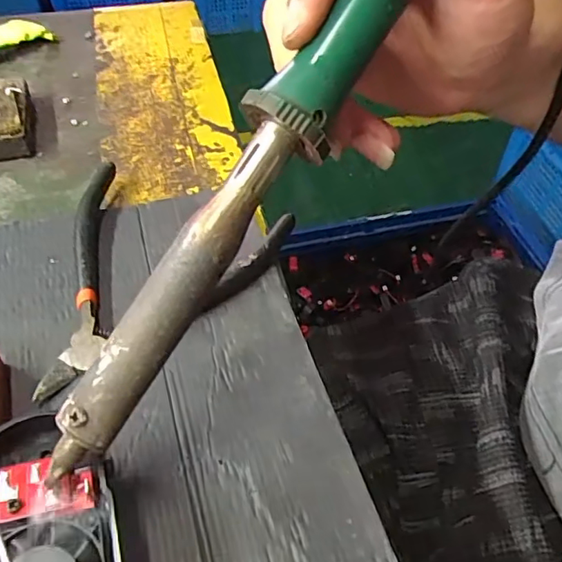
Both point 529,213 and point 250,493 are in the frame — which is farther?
point 529,213

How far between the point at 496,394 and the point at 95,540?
9.32 inches

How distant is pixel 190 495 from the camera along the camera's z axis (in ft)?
0.716

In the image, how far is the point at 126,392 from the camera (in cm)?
17.7

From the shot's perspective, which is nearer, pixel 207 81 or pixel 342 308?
pixel 207 81

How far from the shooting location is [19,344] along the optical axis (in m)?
0.258

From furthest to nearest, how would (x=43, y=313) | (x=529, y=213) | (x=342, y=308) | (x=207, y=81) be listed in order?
1. (x=529, y=213)
2. (x=342, y=308)
3. (x=207, y=81)
4. (x=43, y=313)

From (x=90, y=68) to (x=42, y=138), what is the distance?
9.2 centimetres

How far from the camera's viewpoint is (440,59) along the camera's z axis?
0.714 feet

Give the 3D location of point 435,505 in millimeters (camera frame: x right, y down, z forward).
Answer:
(91, 132, 329)

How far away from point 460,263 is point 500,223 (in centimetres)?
13.0

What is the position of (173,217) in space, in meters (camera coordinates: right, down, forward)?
(-0.062, -0.037, 0.317)

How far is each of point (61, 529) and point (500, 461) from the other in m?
0.225

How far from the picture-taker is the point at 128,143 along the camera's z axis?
1.200ft

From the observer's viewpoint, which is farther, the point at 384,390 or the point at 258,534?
the point at 384,390

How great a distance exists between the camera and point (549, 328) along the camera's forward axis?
34.6 centimetres

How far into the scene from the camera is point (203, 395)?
0.809 ft

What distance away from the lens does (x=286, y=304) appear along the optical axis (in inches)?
11.02

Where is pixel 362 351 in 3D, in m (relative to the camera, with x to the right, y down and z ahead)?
(0.055, 0.047, 0.377)

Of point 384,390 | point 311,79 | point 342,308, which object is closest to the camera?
point 311,79

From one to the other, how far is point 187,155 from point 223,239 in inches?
7.81

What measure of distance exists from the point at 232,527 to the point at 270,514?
1.5 centimetres

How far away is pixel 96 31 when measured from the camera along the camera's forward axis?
1.506 feet
